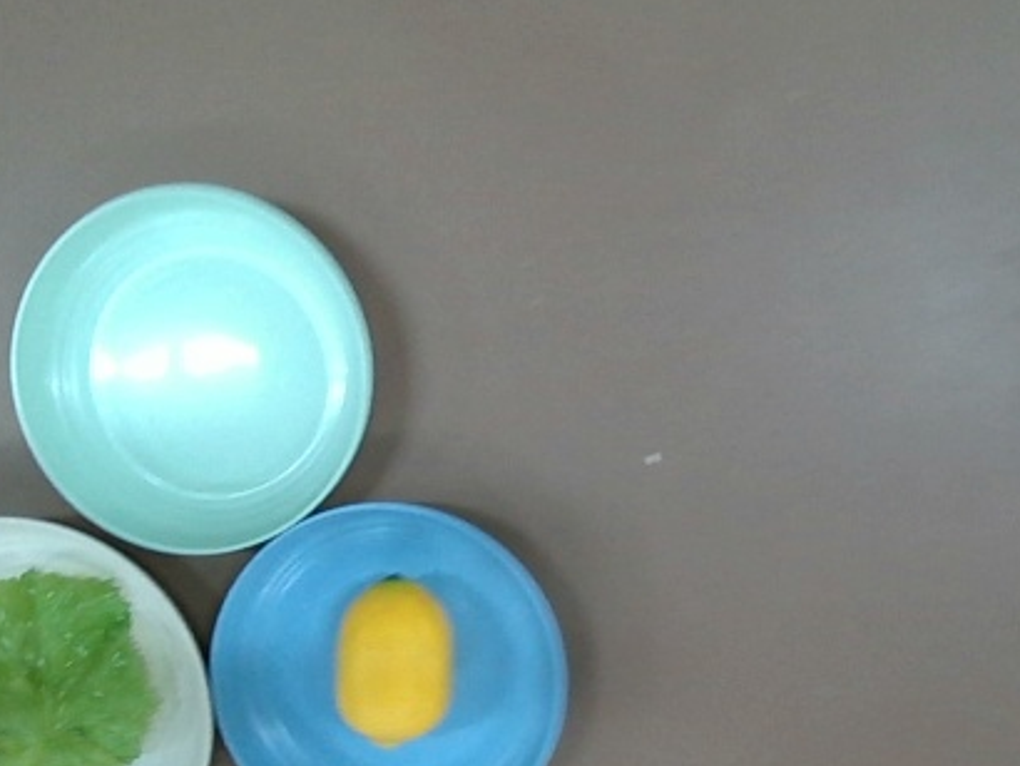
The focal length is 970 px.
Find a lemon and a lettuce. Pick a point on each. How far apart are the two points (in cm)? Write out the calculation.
Lemon: at (394, 662), depth ~ 49.2 cm
Lettuce: at (41, 692), depth ~ 53.4 cm
Gap in the image plane ~ 21.2 cm
Depth gap = 53.4 - 49.2 = 4.2 cm
Distance = sqrt(gap in the image plane**2 + depth gap**2) = sqrt(21.2**2 + 4.2**2) = 21.6 cm
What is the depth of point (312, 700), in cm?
54.7
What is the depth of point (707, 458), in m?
0.537
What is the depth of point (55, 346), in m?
0.517
